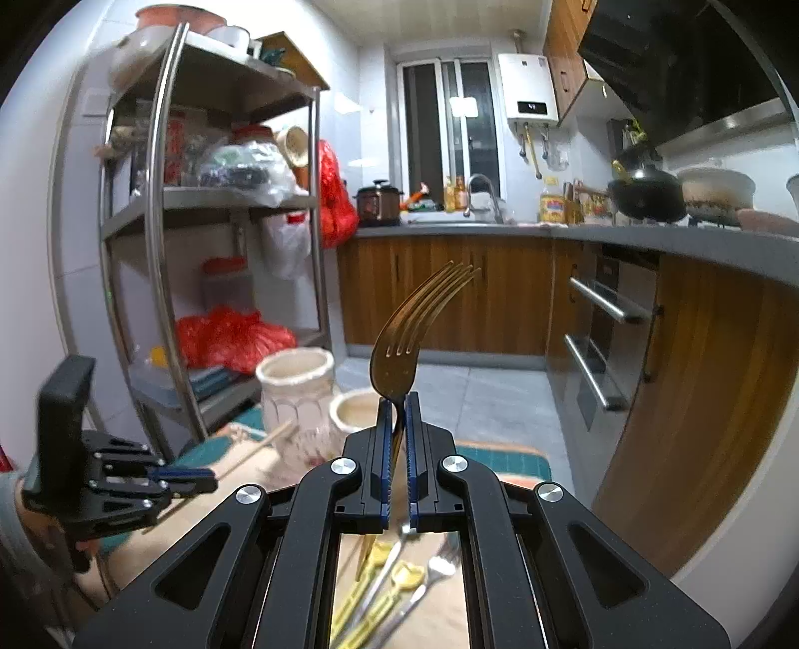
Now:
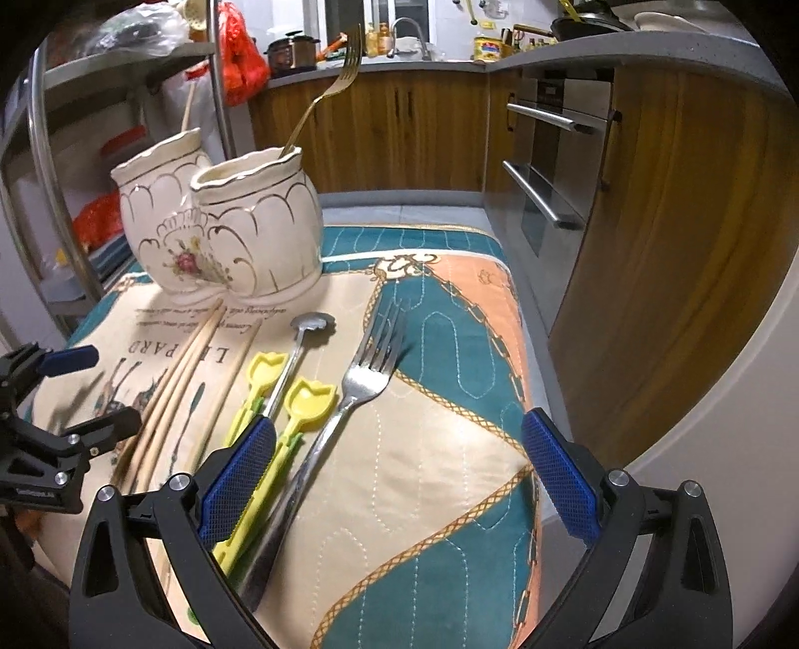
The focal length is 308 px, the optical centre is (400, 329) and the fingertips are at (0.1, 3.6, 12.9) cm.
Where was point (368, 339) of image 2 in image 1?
[446, 541]
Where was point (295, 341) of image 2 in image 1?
[398, 535]
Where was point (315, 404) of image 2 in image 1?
[411, 578]
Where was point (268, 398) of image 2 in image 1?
[380, 570]
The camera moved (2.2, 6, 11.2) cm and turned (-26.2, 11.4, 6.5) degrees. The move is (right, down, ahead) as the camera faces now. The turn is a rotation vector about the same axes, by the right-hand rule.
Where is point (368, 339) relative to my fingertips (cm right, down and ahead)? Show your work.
In image 1: (446, 541)
Lens distortion: too large to triangulate
Depth by eye ~ 17.8 cm
Right of the camera = (x - centre x) * depth / focal length = (368 - 400) * 17.8 / 308 = -1.8 cm
Down from the camera = (y - centre y) * depth / focal length = (339 - 329) * 17.8 / 308 = 0.6 cm
From the fingertips = (right, down, depth) - fingertips = (-1.8, 0.6, 17.8) - (0.1, 3.6, 12.9) = (-1.9, -3.0, 4.9) cm
Between the fingers? no
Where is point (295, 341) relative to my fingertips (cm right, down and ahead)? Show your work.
In image 1: (398, 535)
Lens distortion: too large to triangulate
Depth by eye ~ 18.0 cm
Right of the camera ~ -6.4 cm
Down from the camera ~ 0.7 cm
From the fingertips = (right, down, depth) - fingertips = (-6.4, 0.7, 18.0) - (0.1, 3.6, 12.9) = (-6.5, -2.9, 5.1) cm
Between the fingers? no
